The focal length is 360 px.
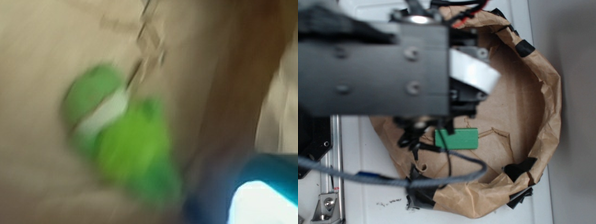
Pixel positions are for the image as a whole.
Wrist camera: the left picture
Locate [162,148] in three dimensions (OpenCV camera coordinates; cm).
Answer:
(0.7, 1.9, 19.1)

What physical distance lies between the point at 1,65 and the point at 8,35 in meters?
0.017

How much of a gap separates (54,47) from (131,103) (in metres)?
0.053

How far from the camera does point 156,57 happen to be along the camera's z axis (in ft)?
0.699

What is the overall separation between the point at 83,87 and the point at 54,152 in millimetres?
42

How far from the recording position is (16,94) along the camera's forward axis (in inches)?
7.55

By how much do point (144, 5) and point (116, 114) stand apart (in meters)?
0.069

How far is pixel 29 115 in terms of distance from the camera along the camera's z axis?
195 millimetres

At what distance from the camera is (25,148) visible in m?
0.197

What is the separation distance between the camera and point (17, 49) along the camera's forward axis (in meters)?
0.189

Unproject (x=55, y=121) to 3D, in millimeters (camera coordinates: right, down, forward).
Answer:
(-51, 6, 199)

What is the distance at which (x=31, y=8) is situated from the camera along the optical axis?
0.189 metres

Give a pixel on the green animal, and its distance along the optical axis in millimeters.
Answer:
[119, 135], 184 millimeters

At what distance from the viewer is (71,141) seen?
20.1 centimetres

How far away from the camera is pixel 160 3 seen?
0.211 meters
